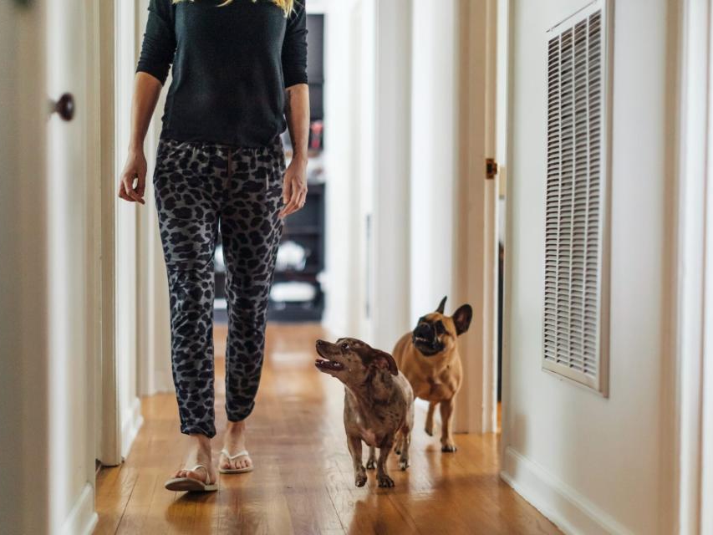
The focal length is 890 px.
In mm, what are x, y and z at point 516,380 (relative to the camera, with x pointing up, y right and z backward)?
(-283, 399, -2219)

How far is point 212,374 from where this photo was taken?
2062 millimetres

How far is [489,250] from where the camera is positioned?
112 inches

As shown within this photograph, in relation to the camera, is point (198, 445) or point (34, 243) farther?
point (198, 445)

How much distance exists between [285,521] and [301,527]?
5 centimetres

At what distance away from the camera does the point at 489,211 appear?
9.31ft

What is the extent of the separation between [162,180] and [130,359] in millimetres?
1128

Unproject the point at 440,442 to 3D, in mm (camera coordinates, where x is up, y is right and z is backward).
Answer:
(-519, 248, -2627)

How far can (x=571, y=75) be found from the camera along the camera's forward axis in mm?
1861

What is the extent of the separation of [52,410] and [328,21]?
5479mm

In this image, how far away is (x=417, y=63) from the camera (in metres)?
3.38

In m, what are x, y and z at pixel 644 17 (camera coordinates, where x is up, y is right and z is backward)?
(0.42, 0.49, -1.50)

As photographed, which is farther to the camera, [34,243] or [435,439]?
[435,439]

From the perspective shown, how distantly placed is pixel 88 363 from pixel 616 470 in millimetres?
1084

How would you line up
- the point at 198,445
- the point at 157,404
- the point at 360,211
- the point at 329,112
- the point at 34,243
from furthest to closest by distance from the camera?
the point at 329,112 → the point at 360,211 → the point at 157,404 → the point at 198,445 → the point at 34,243

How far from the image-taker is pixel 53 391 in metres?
1.45

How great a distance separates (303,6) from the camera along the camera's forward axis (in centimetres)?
219

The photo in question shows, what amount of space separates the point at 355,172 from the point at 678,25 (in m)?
4.12

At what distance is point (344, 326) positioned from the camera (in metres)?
5.64

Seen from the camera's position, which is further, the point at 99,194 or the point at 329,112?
the point at 329,112

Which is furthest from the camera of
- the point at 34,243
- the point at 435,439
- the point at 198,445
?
the point at 435,439

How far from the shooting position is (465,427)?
2837mm

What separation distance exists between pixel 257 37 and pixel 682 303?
1147 mm
